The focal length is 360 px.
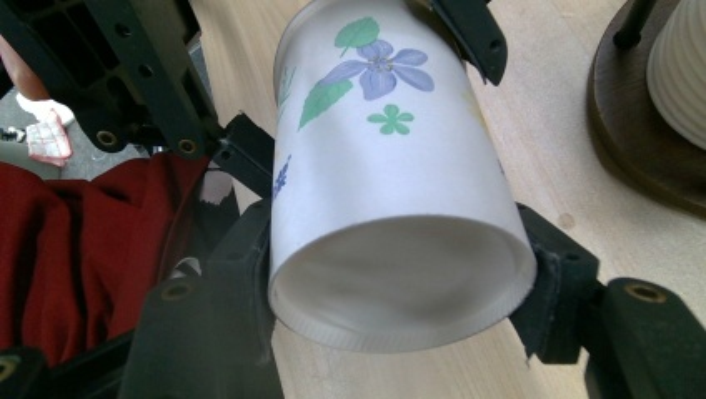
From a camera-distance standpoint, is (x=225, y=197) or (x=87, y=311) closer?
(x=87, y=311)

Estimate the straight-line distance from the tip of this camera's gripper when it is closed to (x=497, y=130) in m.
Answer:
0.084

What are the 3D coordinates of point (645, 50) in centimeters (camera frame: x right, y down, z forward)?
(11.0, -5.6, 13.5)

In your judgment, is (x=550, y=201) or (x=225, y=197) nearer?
(x=550, y=201)

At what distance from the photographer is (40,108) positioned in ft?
4.585

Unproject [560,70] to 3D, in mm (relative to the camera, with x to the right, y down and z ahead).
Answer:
(90, -56, 156)

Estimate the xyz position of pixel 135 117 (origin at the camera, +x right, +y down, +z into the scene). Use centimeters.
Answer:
(-6.1, -2.3, 10.2)

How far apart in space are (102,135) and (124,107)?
0.035 feet

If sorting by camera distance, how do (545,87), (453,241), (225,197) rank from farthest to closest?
(225,197)
(545,87)
(453,241)

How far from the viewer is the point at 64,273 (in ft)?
0.836

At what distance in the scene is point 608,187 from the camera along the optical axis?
0.464ft

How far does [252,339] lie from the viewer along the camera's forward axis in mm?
61

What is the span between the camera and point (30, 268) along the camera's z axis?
0.269 m

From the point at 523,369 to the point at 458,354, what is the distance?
25mm

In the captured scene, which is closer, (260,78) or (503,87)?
(503,87)

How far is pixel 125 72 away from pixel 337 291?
0.272 ft

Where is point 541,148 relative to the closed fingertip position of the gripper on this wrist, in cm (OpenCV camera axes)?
(7.2, -2.8, 4.1)

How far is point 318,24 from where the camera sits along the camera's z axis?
0.289 ft

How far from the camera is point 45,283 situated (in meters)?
0.253

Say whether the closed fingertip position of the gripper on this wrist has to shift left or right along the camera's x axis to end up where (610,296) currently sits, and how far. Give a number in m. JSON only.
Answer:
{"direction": "right", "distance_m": 0.034}

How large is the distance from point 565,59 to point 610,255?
85 mm

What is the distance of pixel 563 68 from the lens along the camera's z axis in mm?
156

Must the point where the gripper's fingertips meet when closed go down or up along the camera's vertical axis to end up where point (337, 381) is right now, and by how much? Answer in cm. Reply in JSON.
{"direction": "down", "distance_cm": 8.0}

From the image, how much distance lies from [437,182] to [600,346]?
4.2 cm

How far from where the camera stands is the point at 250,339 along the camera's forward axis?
6.1cm

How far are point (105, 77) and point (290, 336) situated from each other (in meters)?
0.139

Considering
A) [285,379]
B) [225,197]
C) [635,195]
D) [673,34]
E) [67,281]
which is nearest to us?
[673,34]
